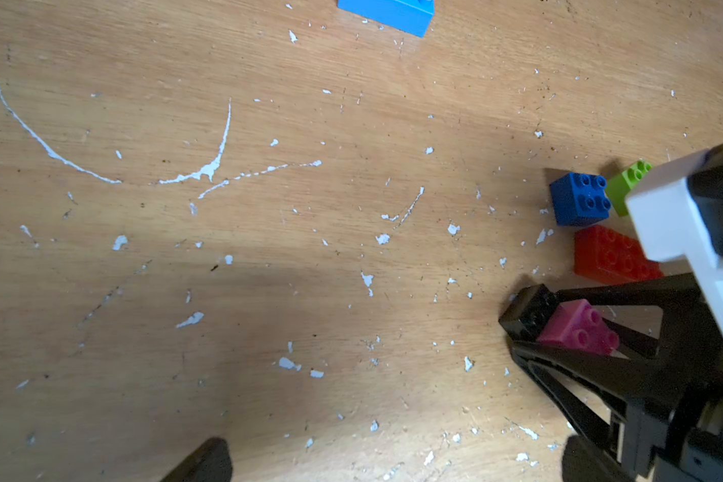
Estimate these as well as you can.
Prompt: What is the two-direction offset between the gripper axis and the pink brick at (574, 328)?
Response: The gripper should go 10.8 centimetres to the right and 3.4 centimetres down.

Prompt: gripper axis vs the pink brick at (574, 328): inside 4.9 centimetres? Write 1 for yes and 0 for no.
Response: 0

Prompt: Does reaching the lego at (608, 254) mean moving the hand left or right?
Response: Hmm, right.

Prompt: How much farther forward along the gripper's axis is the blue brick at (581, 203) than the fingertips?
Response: Still 17.1 centimetres.

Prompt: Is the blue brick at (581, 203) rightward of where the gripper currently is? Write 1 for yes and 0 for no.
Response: 1

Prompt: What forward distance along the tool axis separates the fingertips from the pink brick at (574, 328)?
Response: 9.6 centimetres or so.

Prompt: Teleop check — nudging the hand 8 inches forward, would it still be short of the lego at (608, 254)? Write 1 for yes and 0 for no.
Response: 0

